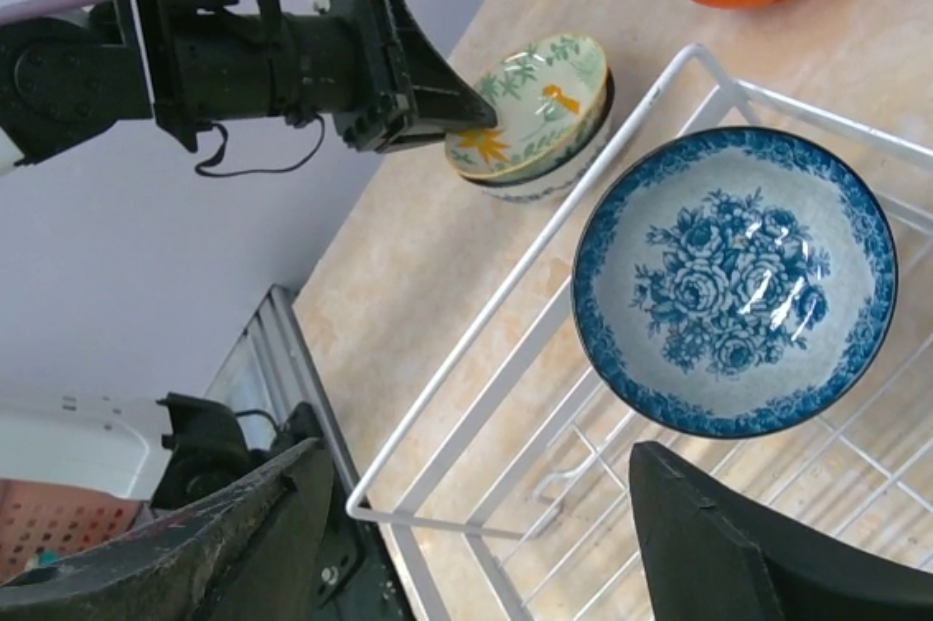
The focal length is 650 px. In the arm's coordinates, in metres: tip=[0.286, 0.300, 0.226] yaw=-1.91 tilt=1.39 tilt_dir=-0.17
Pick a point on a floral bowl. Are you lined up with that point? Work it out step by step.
Floral bowl: at (734, 280)
Where the gripper would land if it went straight down: (802, 554)
Gap right in the image ≈ 0.015 m, after correcting for the viewing angle (in raw pixels, the point is left of the landing spot)
Gap up in the image ≈ 0.108 m
Image right, in the arm's axes = (cos(yaw), sin(yaw)) = (cos(-1.91), sin(-1.91)) = (-0.333, -0.943)
Image up, in the arm's axes = (-sin(yaw), cos(yaw)) = (0.943, -0.333)
Move = gap right * image right + gap up * image up = 0.015 * (-0.333, -0.943) + 0.108 * (0.943, -0.333) = (0.097, -0.050) m
New position = tip + move = (0.286, 0.300) + (0.097, -0.050) = (0.383, 0.250) m
Length of the move = sqrt(0.097^2 + (-0.050)^2) = 0.109 m
Lined up (within 0.02 m)? 0.109 >= 0.02, so no
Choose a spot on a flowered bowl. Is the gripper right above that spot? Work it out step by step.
Flowered bowl: at (551, 185)
Where the gripper would land if it went straight down: (802, 554)
Gap right in the image ≈ -0.107 m
Gap up in the image ≈ 0.254 m
Image right, in the arm's axes = (cos(yaw), sin(yaw)) = (cos(-1.91), sin(-1.91)) = (-0.333, -0.943)
Image up, in the arm's axes = (-sin(yaw), cos(yaw)) = (0.943, -0.333)
Move = gap right * image right + gap up * image up = -0.107 * (-0.333, -0.943) + 0.254 * (0.943, -0.333) = (0.275, 0.016) m
New position = tip + move = (0.286, 0.300) + (0.275, 0.016) = (0.561, 0.316) m
Length of the move = sqrt(0.275^2 + 0.016^2) = 0.275 m
Lined up (within 0.02 m)? 0.275 >= 0.02, so no
